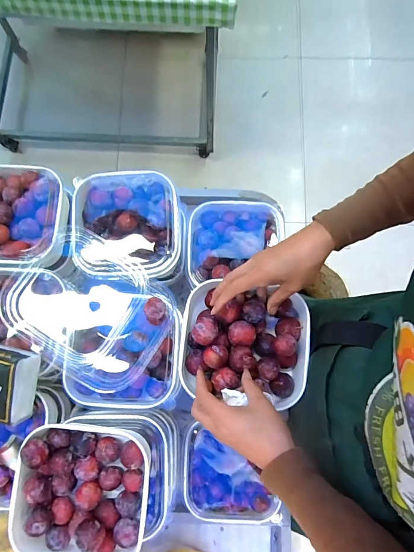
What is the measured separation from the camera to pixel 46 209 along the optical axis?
574mm

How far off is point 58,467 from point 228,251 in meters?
0.41

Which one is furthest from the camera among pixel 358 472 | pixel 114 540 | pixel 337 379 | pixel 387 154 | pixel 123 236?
pixel 387 154

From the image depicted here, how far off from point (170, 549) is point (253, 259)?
51.3 cm

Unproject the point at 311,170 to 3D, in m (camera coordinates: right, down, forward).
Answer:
(0.424, -0.422, 1.478)

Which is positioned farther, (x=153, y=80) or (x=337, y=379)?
(x=153, y=80)

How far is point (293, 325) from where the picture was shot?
18.58 inches

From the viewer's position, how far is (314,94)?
153.2cm

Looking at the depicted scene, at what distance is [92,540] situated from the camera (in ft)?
1.22

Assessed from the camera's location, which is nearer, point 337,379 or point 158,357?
point 337,379

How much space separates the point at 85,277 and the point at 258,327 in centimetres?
27.8

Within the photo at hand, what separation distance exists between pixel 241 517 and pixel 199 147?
4.075 feet

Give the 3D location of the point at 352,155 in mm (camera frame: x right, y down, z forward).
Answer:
(576, -468, 1447)

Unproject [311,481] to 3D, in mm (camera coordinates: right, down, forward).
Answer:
(98, 195, 307)

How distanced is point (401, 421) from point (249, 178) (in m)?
1.45

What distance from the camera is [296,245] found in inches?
15.65

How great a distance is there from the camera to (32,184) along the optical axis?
57.2cm

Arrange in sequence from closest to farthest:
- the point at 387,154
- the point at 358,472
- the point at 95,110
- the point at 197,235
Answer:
the point at 358,472 < the point at 197,235 < the point at 387,154 < the point at 95,110

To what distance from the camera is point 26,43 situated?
1582 millimetres

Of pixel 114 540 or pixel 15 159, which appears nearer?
pixel 114 540

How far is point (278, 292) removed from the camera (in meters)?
0.42

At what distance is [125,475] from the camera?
41.4 centimetres

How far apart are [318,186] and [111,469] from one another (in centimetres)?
138.1
